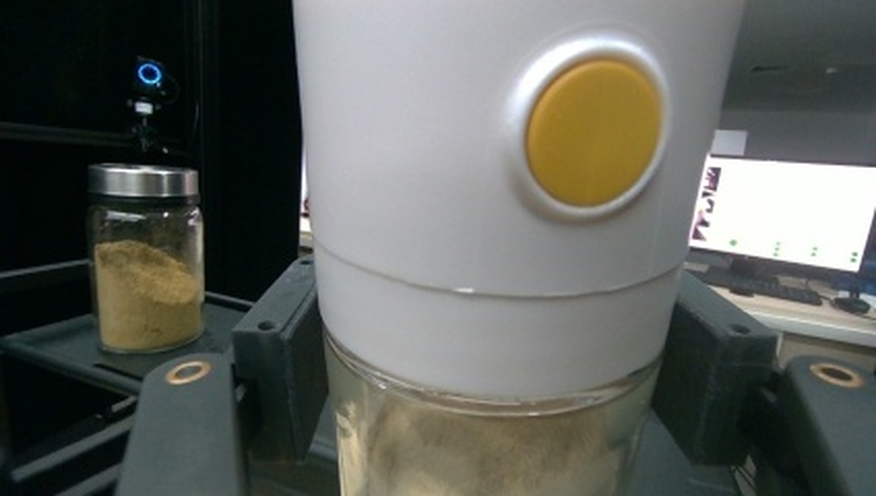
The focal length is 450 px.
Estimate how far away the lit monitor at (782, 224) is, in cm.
168.1
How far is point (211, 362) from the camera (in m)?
0.07
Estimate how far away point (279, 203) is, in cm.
136.6
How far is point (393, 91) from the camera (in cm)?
5.1
